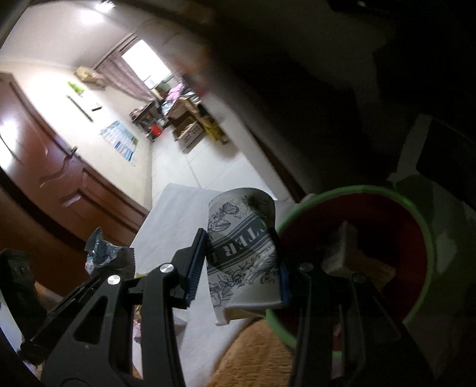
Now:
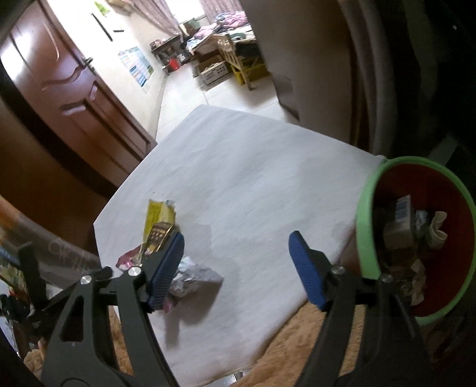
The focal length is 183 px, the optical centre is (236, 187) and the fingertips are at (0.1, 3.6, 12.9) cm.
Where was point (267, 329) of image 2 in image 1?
[214, 356]
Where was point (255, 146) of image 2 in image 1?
[202, 220]
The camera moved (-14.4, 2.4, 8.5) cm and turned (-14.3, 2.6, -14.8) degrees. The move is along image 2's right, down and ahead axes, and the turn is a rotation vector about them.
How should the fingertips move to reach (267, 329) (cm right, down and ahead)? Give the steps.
Same point in image 1: (214, 356)
Lens distortion: too large to triangulate
Depth by eye ~ 17.3 cm
Right of the camera ~ 3.8 cm
Down from the camera ~ 17.5 cm
From the fingertips = (right, down, depth) - fingertips = (3.8, 17.5, 17.3) - (0.1, 3.6, 12.9) = (3.7, 13.9, 4.4) cm
Between the fingers? no
